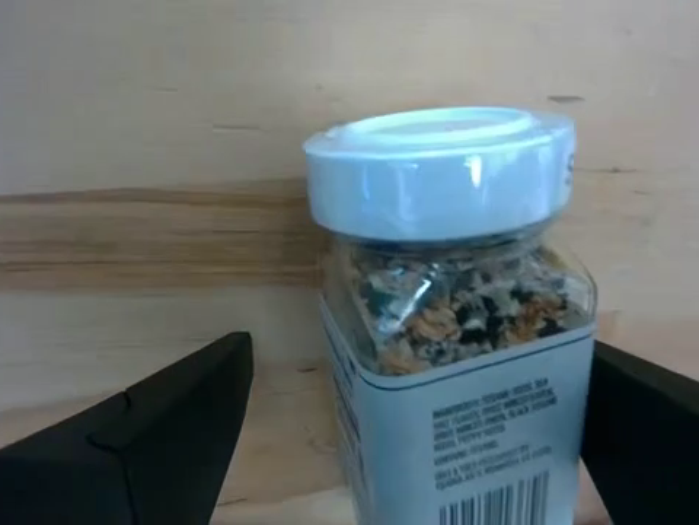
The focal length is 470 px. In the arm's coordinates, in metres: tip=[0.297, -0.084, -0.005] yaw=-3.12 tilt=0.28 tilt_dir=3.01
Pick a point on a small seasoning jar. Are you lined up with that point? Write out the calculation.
Small seasoning jar: at (455, 314)
Going straight down, the gripper lands at: (399, 349)
Gap right in the image ≈ -0.003 m
Gap up in the image ≈ 0.025 m
Image right, in the arm's axes = (cos(yaw), sin(yaw)) = (cos(-3.12), sin(-3.12)) = (-1.000, -0.022)
Image up, in the arm's axes = (-sin(yaw), cos(yaw)) = (0.022, -1.000)
Move = gap right × image right + gap up × image up = -0.003 × (-1.000, -0.022) + 0.025 × (0.022, -1.000) = (0.004, -0.025) m
New position = tip + move = (0.297, -0.084) + (0.004, -0.025) = (0.301, -0.109) m
Length of the move = √(0.004² + (-0.025)²) = 0.025 m
Lined up (within 0.02 m)? 0.025 ≥ 0.02, so no
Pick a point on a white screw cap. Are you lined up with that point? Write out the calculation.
White screw cap: at (440, 168)
Going straight down, the gripper lands at: (399, 349)
Gap right in the image ≈ -0.007 m (measured parallel to the ground, though from here the point appears right of the landing spot)
Gap up in the image ≈ 0.047 m
Image right, in the arm's axes = (cos(yaw), sin(yaw)) = (cos(-3.12), sin(-3.12)) = (-1.000, -0.022)
Image up, in the arm's axes = (-sin(yaw), cos(yaw)) = (0.022, -1.000)
Move = gap right × image right + gap up × image up = -0.007 × (-1.000, -0.022) + 0.047 × (0.022, -1.000) = (0.008, -0.047) m
New position = tip + move = (0.297, -0.084) + (0.008, -0.047) = (0.305, -0.131) m
Length of the move = √(0.008² + (-0.047)²) = 0.048 m
Lined up (within 0.02 m)? 0.048 ≥ 0.02, so no
